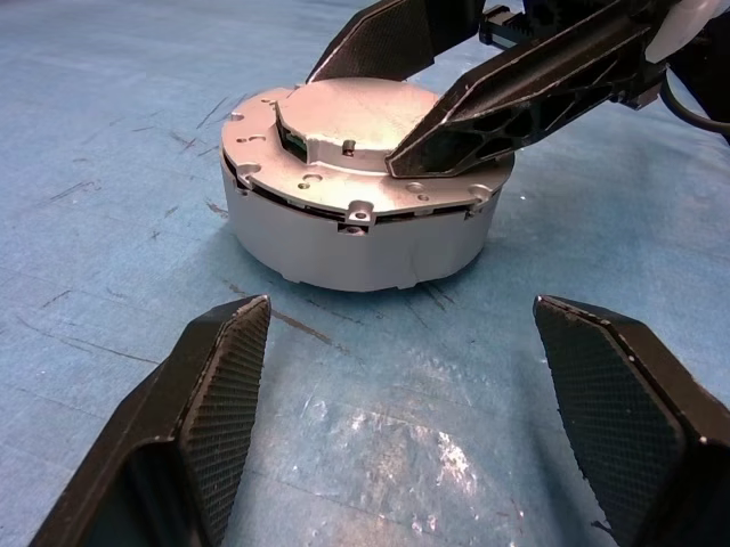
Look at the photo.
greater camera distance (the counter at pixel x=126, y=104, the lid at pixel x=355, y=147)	The counter.
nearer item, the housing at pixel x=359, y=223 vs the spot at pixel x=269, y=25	The housing at pixel x=359, y=223.
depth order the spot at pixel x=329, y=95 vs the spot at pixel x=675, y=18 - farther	The spot at pixel x=329, y=95.
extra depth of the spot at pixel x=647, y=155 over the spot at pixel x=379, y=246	11.5 cm.
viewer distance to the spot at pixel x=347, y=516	9.5 cm.
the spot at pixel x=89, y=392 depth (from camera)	11.3 cm.
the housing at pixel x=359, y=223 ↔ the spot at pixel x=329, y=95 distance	5.4 cm.
